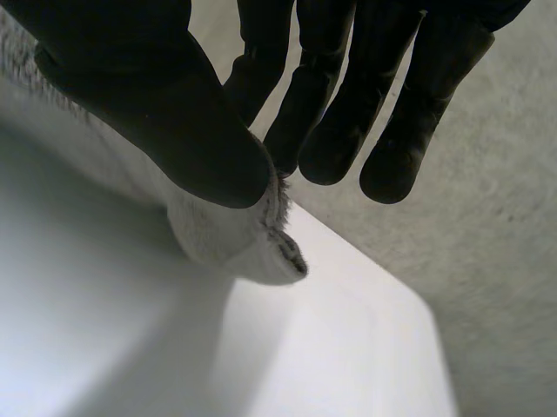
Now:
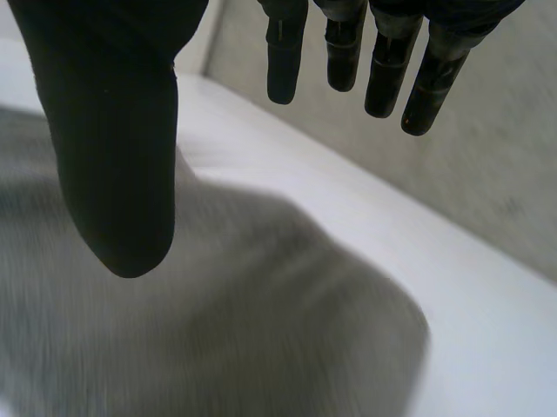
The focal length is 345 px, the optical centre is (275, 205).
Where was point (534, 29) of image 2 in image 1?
out of view
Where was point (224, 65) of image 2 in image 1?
out of view
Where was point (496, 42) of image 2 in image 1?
out of view
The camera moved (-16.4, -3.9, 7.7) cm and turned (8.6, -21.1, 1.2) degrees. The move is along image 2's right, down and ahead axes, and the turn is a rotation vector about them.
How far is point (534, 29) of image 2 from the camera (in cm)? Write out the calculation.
Match in image 1: out of view, so can't triangulate
Estimated depth ~ 50.7 cm
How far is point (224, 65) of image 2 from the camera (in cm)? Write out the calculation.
Match in image 1: out of view, so can't triangulate
Estimated depth ~ 88.4 cm
